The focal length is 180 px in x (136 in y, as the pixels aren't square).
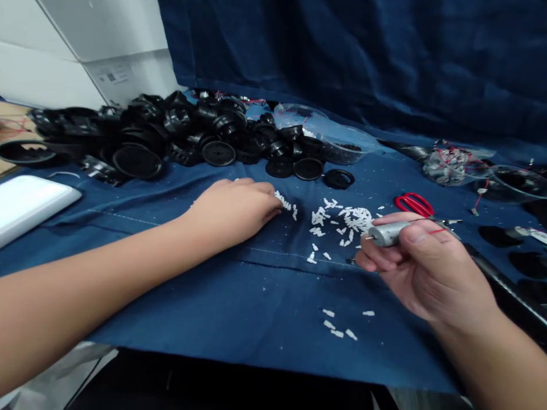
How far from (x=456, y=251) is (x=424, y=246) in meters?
0.055

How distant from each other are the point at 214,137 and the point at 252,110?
0.964ft

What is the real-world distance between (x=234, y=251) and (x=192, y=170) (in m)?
0.211

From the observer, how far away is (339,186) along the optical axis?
0.357 m

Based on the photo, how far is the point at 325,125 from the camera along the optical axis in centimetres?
54.7

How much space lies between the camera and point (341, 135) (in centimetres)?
52.6

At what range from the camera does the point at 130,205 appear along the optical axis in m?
0.254

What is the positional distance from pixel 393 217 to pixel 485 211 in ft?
1.500

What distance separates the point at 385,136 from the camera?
480mm

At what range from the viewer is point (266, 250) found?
25.1cm

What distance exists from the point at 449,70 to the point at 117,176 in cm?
59.8

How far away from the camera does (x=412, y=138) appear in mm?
469

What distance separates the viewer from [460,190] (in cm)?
43.7

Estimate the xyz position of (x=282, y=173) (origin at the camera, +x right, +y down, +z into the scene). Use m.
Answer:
(0.019, -0.084, 0.357)

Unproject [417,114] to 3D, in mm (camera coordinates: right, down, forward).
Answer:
(332, -279, 393)

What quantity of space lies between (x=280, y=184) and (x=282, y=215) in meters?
0.086

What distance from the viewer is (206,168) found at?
33.7 centimetres

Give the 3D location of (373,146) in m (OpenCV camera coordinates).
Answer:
(0.290, -0.226, 0.501)
